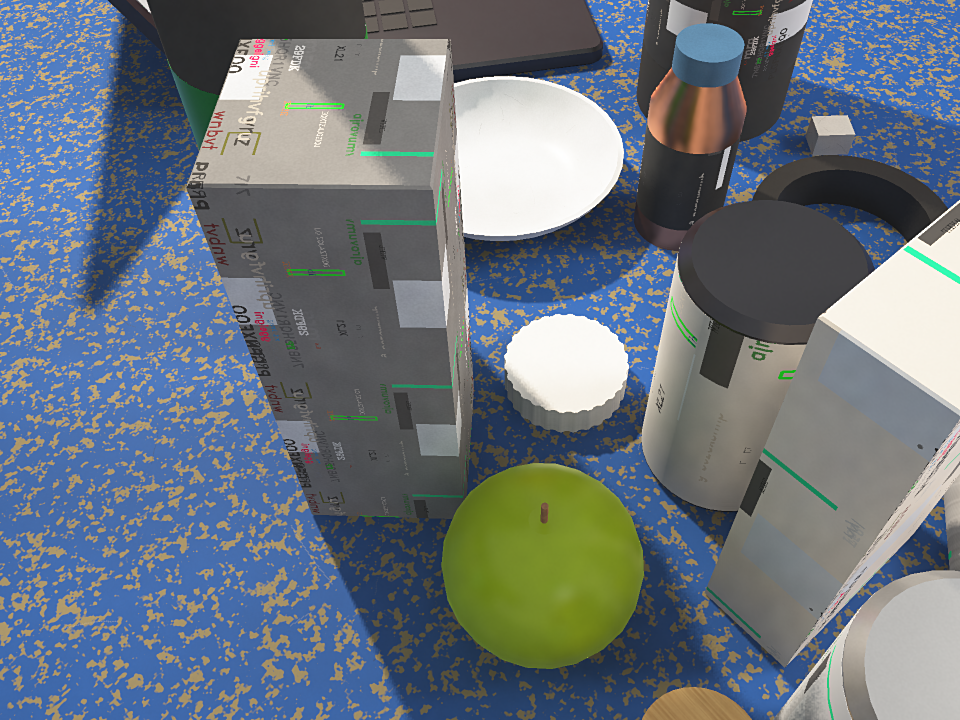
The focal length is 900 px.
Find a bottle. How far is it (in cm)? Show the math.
Position in the image: (691, 135)
Opposite edges: (665, 248), (717, 24)
Apparent size = √((717 - 665)² + (248 - 24)²) = 230 px
Actual size ≈ 11.4 cm
Depth = focal length × actual size / apparent size = 900 × 11.4 / 230 = 44.6 cm
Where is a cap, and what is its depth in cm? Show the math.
Position in the image: (565, 372)
Opposite edges: (504, 373), (627, 373)
Apparent size = 627 - 504 = 123 px
Actual size ≈ 5.6 cm
Depth = focal length × actual size / apparent size = 900 × 5.6 / 123 = 41.0 cm
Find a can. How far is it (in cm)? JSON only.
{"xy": [739, 340], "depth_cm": 29.3}
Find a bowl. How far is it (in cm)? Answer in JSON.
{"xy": [530, 156], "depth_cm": 51.9}
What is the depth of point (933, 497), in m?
0.315
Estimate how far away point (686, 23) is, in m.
0.476
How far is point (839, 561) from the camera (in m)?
0.275
